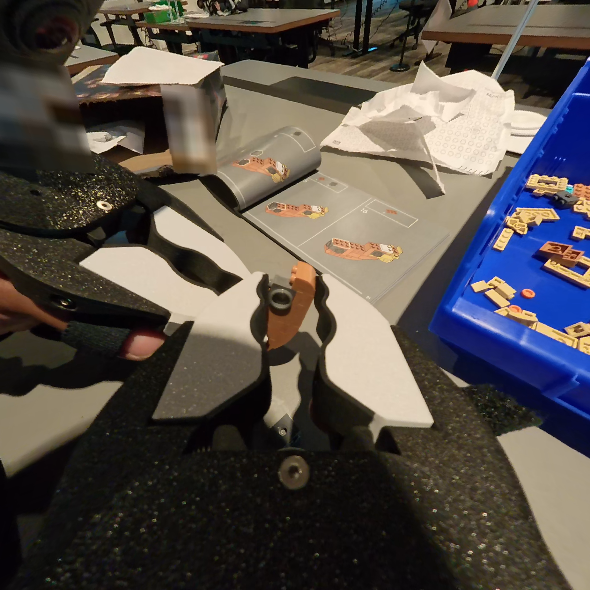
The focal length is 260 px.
### What depth would a depth sensor at the camera report for the spot at (300,532)? In meters, please. Roughly is fine.
Approximately 0.04 meters.

### Is the spot at (342,51) further away from the camera than the spot at (270,88)?
Yes.

### Does the spot at (133,91) appear closer to the camera than the spot at (565,494) in this picture?
No.

### Is the spot at (347,211) at less than 0.1 meters from the camera?
No.

### In this photo, does the spot at (471,139) lie less than 0.7 meters from the point the shot was taken from?
Yes.

